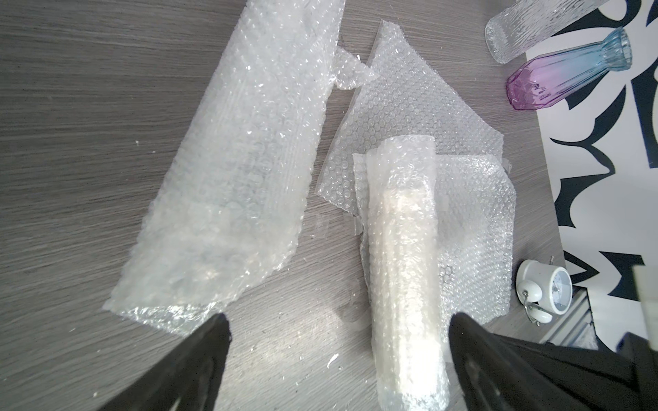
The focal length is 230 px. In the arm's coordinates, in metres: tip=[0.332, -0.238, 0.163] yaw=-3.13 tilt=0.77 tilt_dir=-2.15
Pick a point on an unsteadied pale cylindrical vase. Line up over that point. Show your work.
Unsteadied pale cylindrical vase: at (405, 285)
Spot straight below the gripper: (264, 274)
Gap right in the image ≈ 0.123 m
Gap up in the image ≈ -0.010 m
Image right, in the arm's axes = (cos(yaw), sin(yaw)) = (cos(-3.13), sin(-3.13)) = (-1.000, -0.012)
Image up, in the arm's axes = (-sin(yaw), cos(yaw)) = (0.012, -1.000)
Move = gap right × image right + gap up × image up = 0.123 × (-1.000, -0.012) + (-0.010) × (0.012, -1.000) = (-0.123, 0.009) m
Goal = tip + move = (0.332, -0.238) + (-0.123, 0.009) = (0.209, -0.229) m
Length of the move = √((-0.123)² + 0.009²) = 0.123 m
Lined up before moving (within 0.02 m)? 0.123 ≥ 0.02, so no
